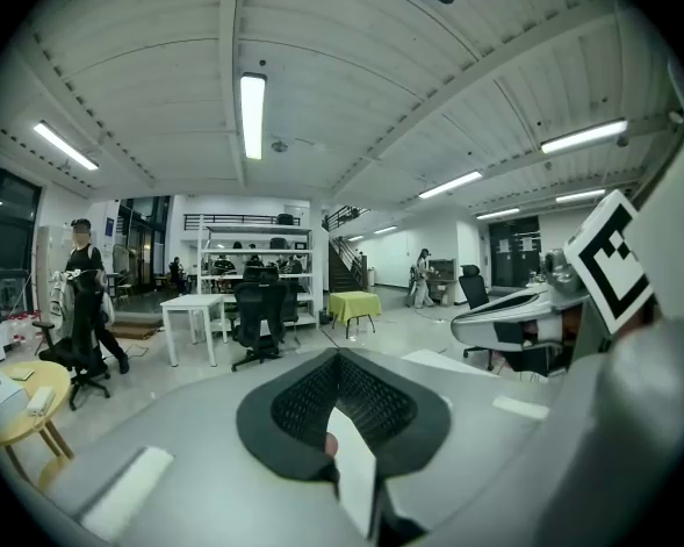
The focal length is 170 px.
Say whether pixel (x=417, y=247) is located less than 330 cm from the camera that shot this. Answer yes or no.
no
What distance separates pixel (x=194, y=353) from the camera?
approximately 183 cm
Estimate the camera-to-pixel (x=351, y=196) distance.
approximately 390 cm
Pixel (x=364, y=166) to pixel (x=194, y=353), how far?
approximately 374 cm
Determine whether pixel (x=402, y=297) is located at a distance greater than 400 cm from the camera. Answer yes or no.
yes
